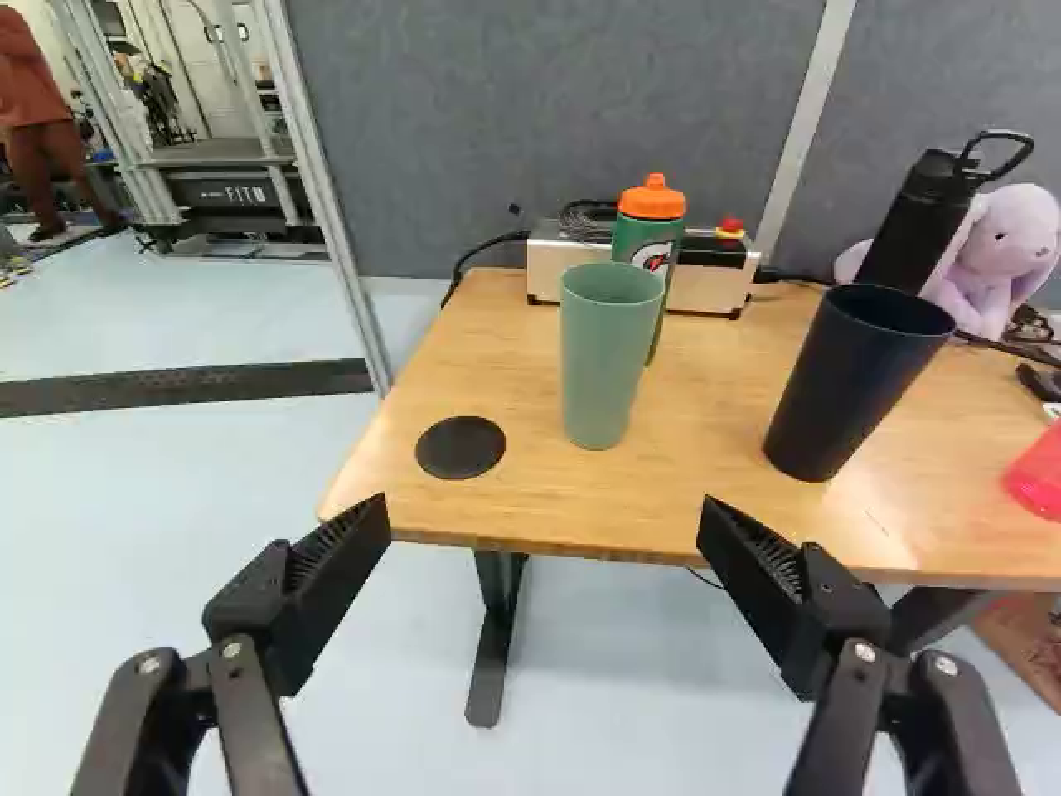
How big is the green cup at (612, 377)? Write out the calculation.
Physical span ~ 17.8 cm
Opposite edges: (612, 262), (612, 445)
Apparent span = 445 - 262 = 183 px
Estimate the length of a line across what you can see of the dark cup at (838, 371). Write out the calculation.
Physical span ~ 8.4 cm
Opposite edges: (803, 344), (888, 411)
Apparent span = sqrt((888 - 803)**2 + (411 - 344)**2) = 108 px
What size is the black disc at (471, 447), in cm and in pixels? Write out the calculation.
Physical span ~ 9.2 cm
Opposite edges: (416, 447), (504, 447)
Apparent span = 504 - 416 = 88 px
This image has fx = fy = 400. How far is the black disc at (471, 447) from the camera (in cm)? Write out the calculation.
Depth = focal length * physical span / apparent span = 400 * 9.2 / 88 = 41.8 cm
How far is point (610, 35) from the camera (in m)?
0.599
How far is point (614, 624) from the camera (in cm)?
87.2
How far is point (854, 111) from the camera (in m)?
0.626
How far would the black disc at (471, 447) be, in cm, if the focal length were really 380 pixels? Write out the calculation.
Depth = focal length * physical span / apparent span = 380 * 9.2 / 88 = 39.7 cm
